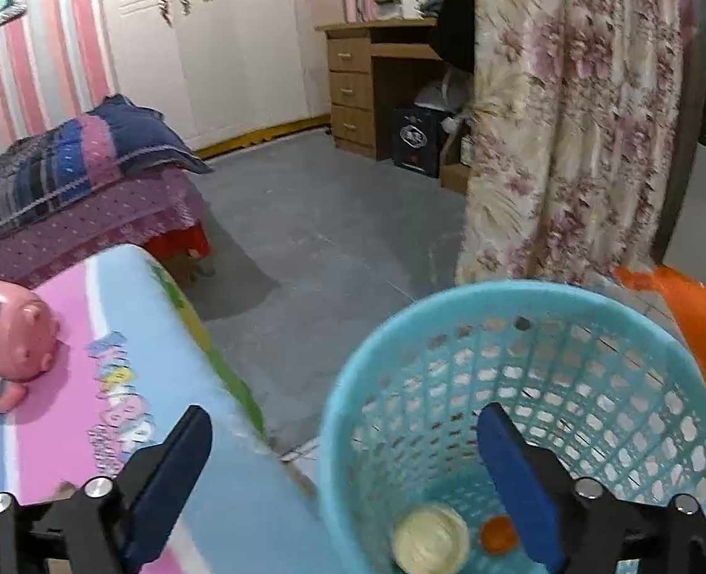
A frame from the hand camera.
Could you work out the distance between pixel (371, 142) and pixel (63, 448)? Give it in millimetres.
1952 millimetres.
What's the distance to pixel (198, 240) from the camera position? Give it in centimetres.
104.1 centimetres.
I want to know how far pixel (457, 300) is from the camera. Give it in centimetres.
25.1 centimetres.
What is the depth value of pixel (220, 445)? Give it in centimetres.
19.1 centimetres.
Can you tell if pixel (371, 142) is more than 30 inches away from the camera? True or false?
True.
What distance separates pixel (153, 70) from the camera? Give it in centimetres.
177.4 centimetres.
